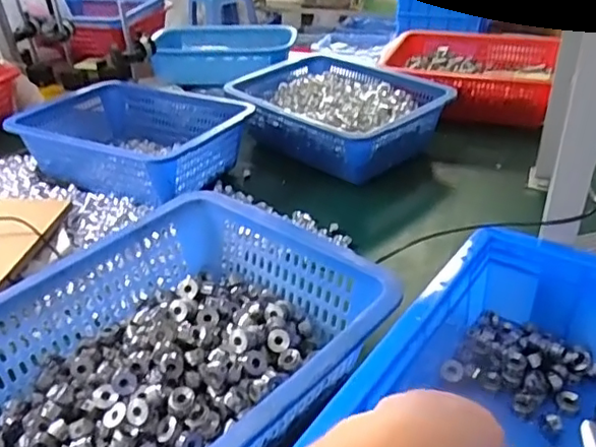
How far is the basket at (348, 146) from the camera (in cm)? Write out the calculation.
Endpoints: (224, 85), (429, 141)
Real size ≈ 33.7 cm
Size in the image = √((429 − 224)² + (141 − 85)²) = 213 px
Focal length ≈ 610 px
Distance from the camera = focal length × real size / size in the image = 610 × 33.7 / 213 = 96.5 cm
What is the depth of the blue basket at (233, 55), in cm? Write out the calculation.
Endpoints: (150, 57), (288, 54)
Real size ≈ 26.9 cm
Size in the image = √((288 − 150)² + (57 − 54)²) = 138 px
Distance from the camera = focal length × real size / size in the image = 610 × 26.9 / 138 = 118.9 cm
